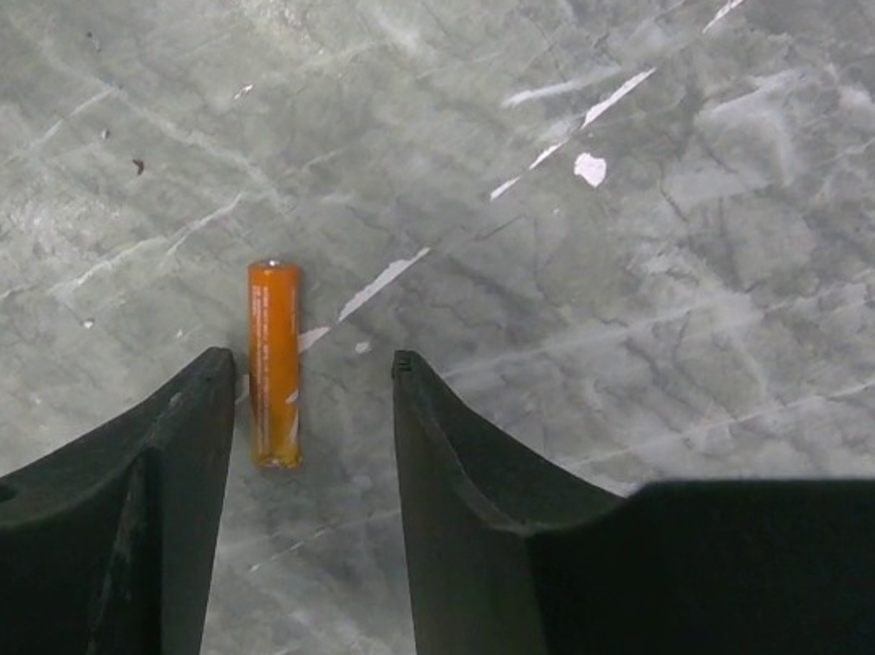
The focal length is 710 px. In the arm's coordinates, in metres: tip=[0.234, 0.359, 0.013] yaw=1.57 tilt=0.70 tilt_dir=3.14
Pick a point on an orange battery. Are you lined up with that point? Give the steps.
Orange battery: pixel (274, 276)
Spot straight below the gripper: (310, 356)
Error right in the picture ≈ -0.007 m
Error up in the picture ≈ 0.019 m
Picture right, in the arm's axes = (cos(yaw), sin(yaw)) = (cos(1.57), sin(1.57)) = (0.001, 1.000)
Picture up, in the arm's axes = (-sin(yaw), cos(yaw)) = (-1.000, 0.001)
Move = error right × picture right + error up × picture up = -0.007 × (0.001, 1.000) + 0.019 × (-1.000, 0.001) = (-0.019, -0.007) m
Goal = tip + move = (0.234, 0.359) + (-0.019, -0.007) = (0.215, 0.352) m
Length of the move = √((-0.019)² + (-0.007)²) = 0.02025 m
Lined up (within 0.02 m)? 0.02025 ≥ 0.02, so no
